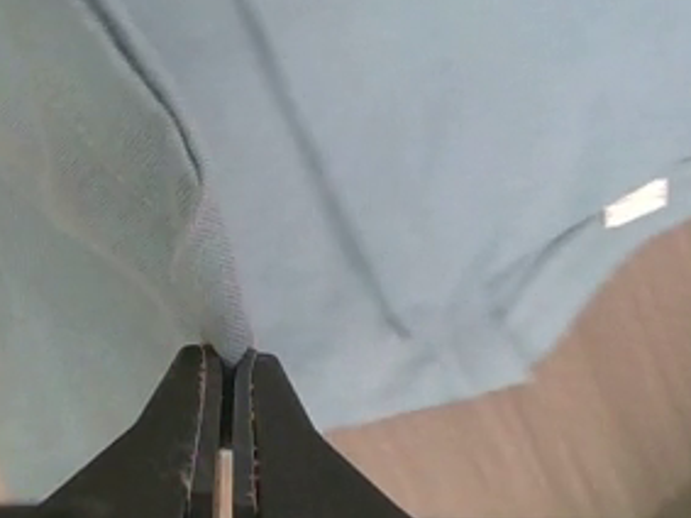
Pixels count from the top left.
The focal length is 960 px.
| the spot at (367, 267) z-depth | 349 millimetres |
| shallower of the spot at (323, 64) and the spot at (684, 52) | The spot at (323, 64) |
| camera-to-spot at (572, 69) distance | 380 millimetres |
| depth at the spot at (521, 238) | 379 millimetres |
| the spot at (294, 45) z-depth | 324 millimetres |
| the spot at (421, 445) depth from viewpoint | 371 millimetres |
